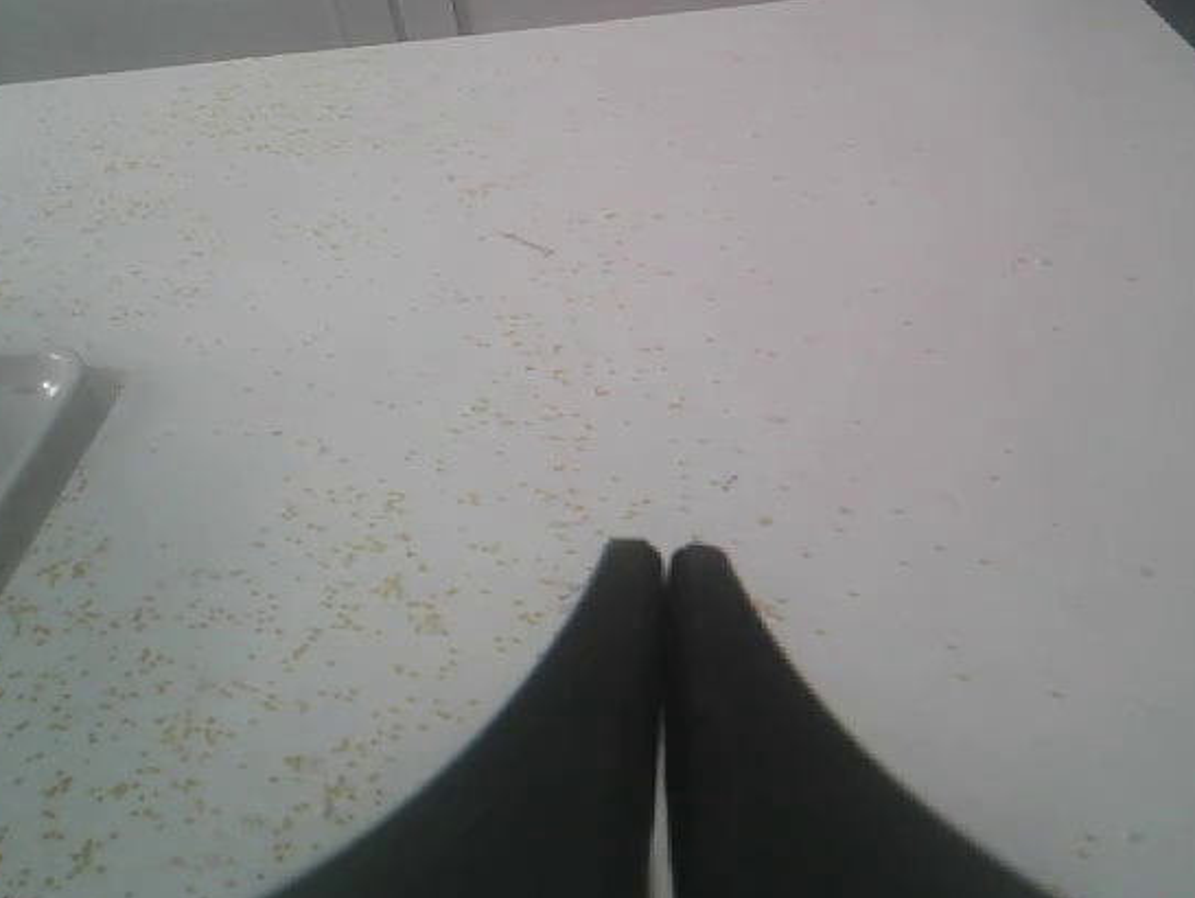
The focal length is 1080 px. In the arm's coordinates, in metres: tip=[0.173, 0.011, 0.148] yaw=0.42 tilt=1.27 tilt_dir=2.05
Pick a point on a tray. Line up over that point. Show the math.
Tray: pixel (22, 393)
Where the gripper would land: below the picture
Offset right in the picture ~ -0.269 m
Offset up in the picture ~ 0.242 m
Picture right, in the arm's axes = (cos(yaw), sin(yaw)) = (cos(0.42), sin(0.42)) = (0.913, 0.408)
Picture up, in the arm's axes = (-sin(yaw), cos(yaw)) = (-0.408, 0.913)
Move = offset right * picture right + offset up * picture up = -0.269 * (0.913, 0.408) + 0.242 * (-0.408, 0.913) = (-0.344, 0.111) m
New position = tip + move = (0.173, 0.011) + (-0.344, 0.111) = (-0.171, 0.122) m
Distance to move = sqrt((-0.344)**2 + 0.111**2) = 0.361 m
Lined up to begin with (within 0.02 m)? 0.361 >= 0.02, so no
